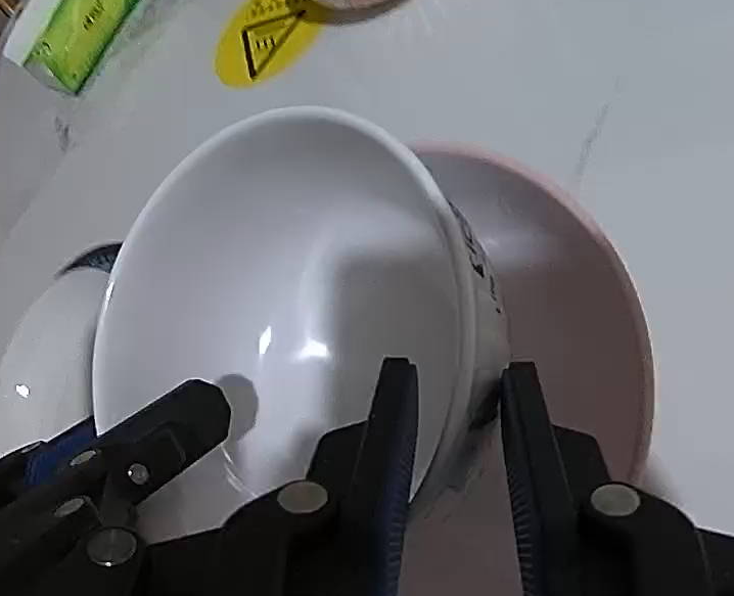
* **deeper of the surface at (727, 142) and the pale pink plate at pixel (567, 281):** the surface at (727, 142)
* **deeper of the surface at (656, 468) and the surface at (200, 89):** the surface at (200, 89)
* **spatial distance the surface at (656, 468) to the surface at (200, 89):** 0.361 meters
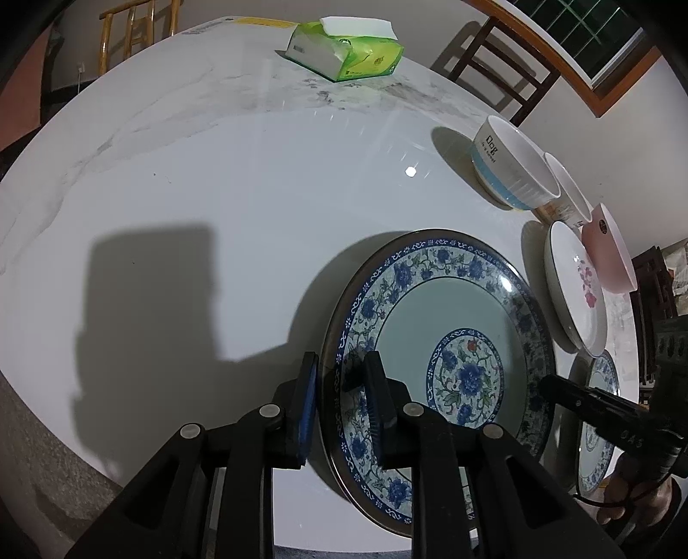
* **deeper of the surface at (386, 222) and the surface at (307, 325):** the surface at (386, 222)
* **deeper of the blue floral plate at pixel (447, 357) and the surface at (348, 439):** the blue floral plate at pixel (447, 357)
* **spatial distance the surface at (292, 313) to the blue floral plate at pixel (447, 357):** 0.097 meters
